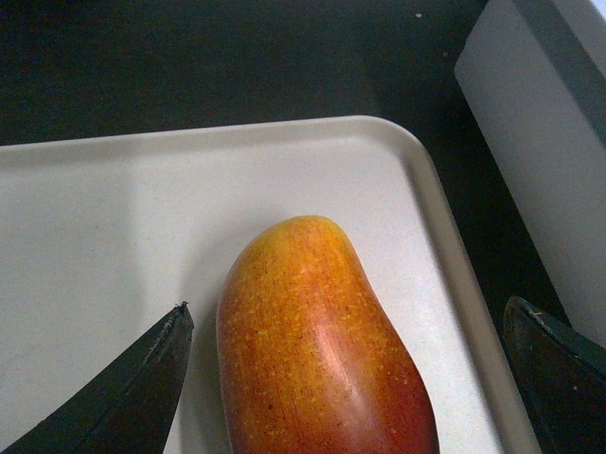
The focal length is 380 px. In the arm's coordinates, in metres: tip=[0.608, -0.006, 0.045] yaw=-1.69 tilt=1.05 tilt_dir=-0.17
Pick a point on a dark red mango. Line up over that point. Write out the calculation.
Dark red mango: at (323, 349)
Spot straight below the gripper: (343, 326)
Offset right in the image: about -0.006 m
Offset up in the image: about -0.006 m
Image right, in the arm's axes = (cos(yaw), sin(yaw)) = (cos(-1.69), sin(-1.69)) = (-0.119, -0.993)
Image up, in the arm's axes = (-sin(yaw), cos(yaw)) = (0.993, -0.119)
Move = offset right * image right + offset up * image up = -0.006 * (-0.119, -0.993) + (-0.006) * (0.993, -0.119) = (-0.005, 0.007) m
New position = tip + move = (0.608, -0.006) + (-0.005, 0.007) = (0.603, 0.001) m
Distance to move = sqrt((-0.005)^2 + 0.007^2) = 0.009 m
Already lined up (within 0.02 m)? 0.009 < 0.02, so yes
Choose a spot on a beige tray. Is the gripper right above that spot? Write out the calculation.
Beige tray: at (114, 218)
Spot straight below the gripper: (343, 326)
Offset right in the image: about -0.094 m
Offset up in the image: about 0.065 m
Image right, in the arm's axes = (cos(yaw), sin(yaw)) = (cos(-1.69), sin(-1.69)) = (-0.119, -0.993)
Image up, in the arm's axes = (-sin(yaw), cos(yaw)) = (0.993, -0.119)
Move = offset right * image right + offset up * image up = -0.094 * (-0.119, -0.993) + 0.065 * (0.993, -0.119) = (0.076, 0.086) m
New position = tip + move = (0.608, -0.006) + (0.076, 0.086) = (0.684, 0.080) m
Distance to move = sqrt(0.076^2 + 0.086^2) = 0.115 m
Lined up (within 0.02 m)? 0.115 >= 0.02, so no
